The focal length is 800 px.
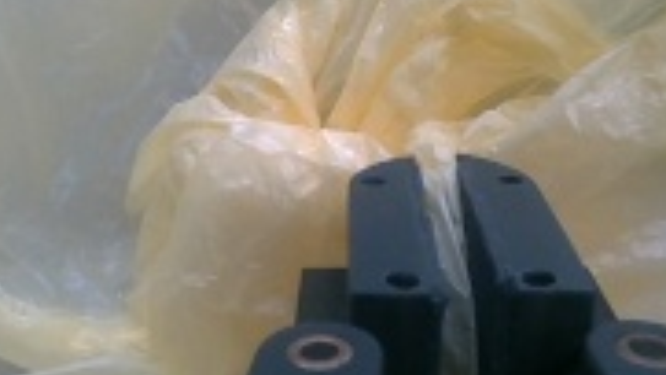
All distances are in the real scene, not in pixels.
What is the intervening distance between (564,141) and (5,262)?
0.133 meters

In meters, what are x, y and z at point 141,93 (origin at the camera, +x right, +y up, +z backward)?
(-0.047, 0.023, -0.197)

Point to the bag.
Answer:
(344, 134)

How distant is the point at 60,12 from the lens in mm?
195

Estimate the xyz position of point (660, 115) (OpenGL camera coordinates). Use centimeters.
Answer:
(6.0, 1.3, -14.4)

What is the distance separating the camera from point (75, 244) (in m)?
0.195

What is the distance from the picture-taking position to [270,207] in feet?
0.429

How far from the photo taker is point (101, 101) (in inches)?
7.77

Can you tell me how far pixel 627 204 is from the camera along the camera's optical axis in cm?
14.4

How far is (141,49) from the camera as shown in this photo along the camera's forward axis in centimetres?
19.7

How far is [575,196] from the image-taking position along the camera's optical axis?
0.142 meters

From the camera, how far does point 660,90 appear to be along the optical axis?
0.476ft
